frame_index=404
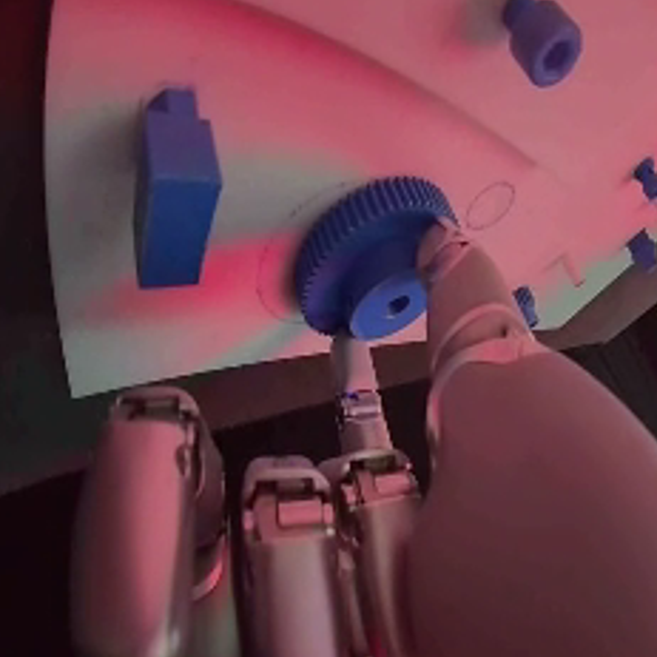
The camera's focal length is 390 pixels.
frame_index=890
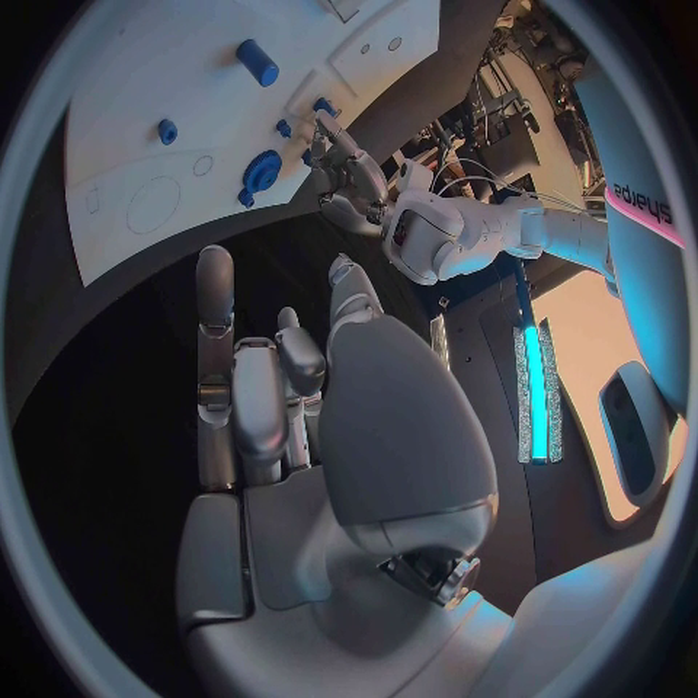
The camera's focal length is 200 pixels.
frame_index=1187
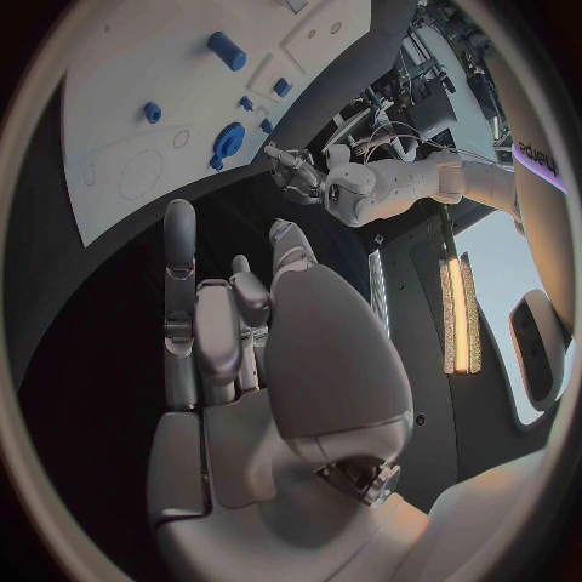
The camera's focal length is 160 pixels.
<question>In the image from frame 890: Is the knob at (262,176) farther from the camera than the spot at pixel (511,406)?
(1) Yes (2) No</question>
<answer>2</answer>
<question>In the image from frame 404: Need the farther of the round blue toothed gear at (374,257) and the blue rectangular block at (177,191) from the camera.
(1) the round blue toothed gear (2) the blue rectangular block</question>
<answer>1</answer>
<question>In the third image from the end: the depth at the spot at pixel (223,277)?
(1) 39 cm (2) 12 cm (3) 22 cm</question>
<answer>2</answer>
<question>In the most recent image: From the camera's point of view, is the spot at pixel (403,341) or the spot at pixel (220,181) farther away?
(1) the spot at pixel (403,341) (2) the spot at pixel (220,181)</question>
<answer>1</answer>
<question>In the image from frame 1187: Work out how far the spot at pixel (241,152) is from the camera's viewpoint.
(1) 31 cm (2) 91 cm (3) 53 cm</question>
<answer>1</answer>
